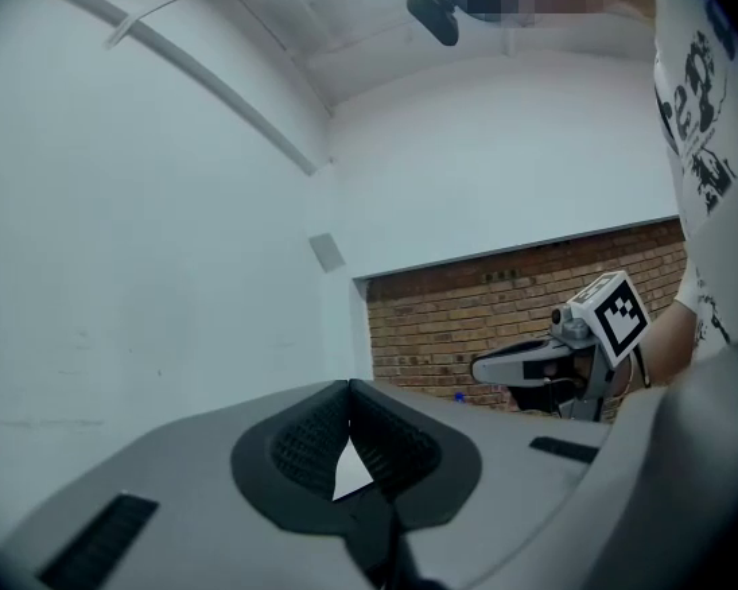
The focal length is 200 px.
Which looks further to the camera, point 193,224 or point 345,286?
point 345,286

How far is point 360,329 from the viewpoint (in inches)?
53.04

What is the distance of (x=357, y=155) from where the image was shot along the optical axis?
4.804 feet

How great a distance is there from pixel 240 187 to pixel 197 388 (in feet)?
2.836

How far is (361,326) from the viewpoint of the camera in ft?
4.484

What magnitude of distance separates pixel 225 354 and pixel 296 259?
651 mm

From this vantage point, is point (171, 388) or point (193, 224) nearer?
point (171, 388)

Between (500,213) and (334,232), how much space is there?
1019mm

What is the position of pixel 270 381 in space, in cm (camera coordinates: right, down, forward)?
(-43.4, 39.6, 81.6)

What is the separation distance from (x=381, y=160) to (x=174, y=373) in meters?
1.732

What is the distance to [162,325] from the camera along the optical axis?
44.7 cm

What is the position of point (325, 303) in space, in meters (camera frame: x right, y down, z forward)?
(-0.287, 0.059, 1.320)

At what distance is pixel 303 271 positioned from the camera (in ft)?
3.786

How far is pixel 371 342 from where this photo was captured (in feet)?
4.714

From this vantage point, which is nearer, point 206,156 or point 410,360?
point 206,156

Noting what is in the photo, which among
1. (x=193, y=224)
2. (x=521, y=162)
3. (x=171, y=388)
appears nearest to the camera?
(x=171, y=388)

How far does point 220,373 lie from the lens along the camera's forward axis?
0.609 meters

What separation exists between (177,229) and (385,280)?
4.032ft

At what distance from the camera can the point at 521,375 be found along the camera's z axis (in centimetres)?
18.3

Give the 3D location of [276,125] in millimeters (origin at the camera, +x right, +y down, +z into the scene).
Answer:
(-538, -1023, 925)

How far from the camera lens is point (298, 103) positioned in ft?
3.782

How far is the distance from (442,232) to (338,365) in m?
1.033

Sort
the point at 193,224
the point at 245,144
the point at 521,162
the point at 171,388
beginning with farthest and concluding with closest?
the point at 521,162, the point at 245,144, the point at 193,224, the point at 171,388
